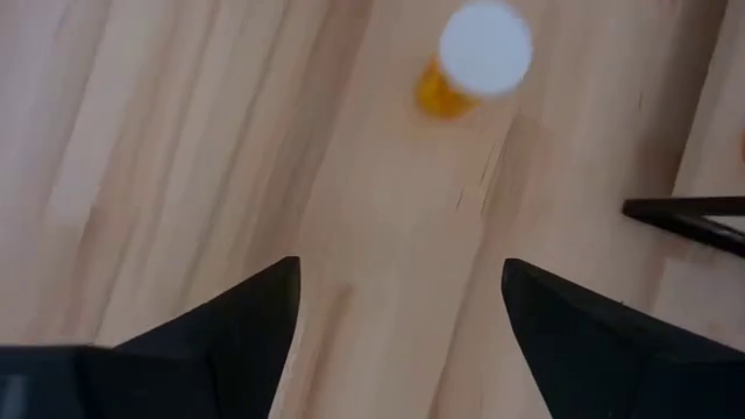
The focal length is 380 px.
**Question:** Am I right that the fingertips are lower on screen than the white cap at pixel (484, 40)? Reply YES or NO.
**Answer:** YES.

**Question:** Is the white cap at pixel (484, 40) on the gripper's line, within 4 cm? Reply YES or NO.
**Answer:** NO.

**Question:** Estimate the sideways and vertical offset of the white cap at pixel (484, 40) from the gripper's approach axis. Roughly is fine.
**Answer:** Right: 4 cm, then up: 7 cm.

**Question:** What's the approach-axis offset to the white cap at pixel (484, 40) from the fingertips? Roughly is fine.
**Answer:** 10 cm.

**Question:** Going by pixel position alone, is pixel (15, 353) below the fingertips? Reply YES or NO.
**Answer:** YES.

